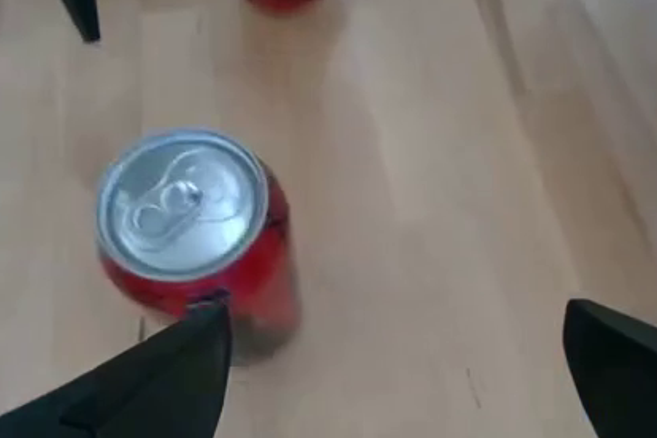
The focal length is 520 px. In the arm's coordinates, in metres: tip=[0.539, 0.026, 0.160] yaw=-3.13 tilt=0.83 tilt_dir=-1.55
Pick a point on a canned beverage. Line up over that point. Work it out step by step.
Canned beverage: pixel (194, 213)
Spot straight below the gripper: (372, 435)
Gap right in the image ≈ -0.059 m
Gap up in the image ≈ 0.050 m
Image right, in the arm's axes = (cos(yaw), sin(yaw)) = (cos(-3.13), sin(-3.13)) = (-1.000, -0.012)
Image up, in the arm's axes = (-sin(yaw), cos(yaw)) = (0.012, -1.000)
Move = gap right × image right + gap up × image up = -0.059 × (-1.000, -0.012) + 0.050 × (0.012, -1.000) = (0.060, -0.049) m
New position = tip + move = (0.539, 0.026) + (0.060, -0.049) = (0.599, -0.023) m
Distance to move = √(0.060² + (-0.049)²) = 0.077 m
Already lined up (within 0.02 m)? 0.077 ≥ 0.02, so no
